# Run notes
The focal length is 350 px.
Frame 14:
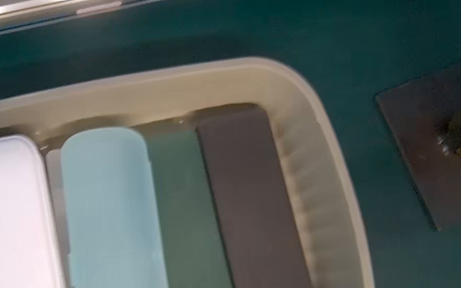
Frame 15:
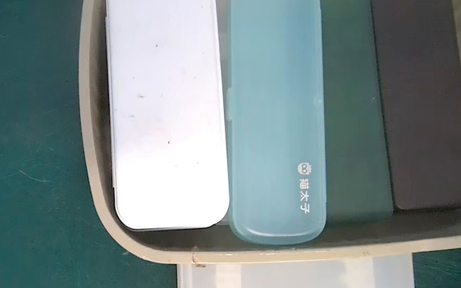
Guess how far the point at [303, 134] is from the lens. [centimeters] 31.0
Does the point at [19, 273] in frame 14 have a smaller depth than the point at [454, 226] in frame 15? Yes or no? yes
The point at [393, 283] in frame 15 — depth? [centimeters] 32.5
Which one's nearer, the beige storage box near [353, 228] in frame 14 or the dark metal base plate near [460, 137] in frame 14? beige storage box
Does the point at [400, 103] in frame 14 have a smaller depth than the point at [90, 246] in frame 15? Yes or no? no
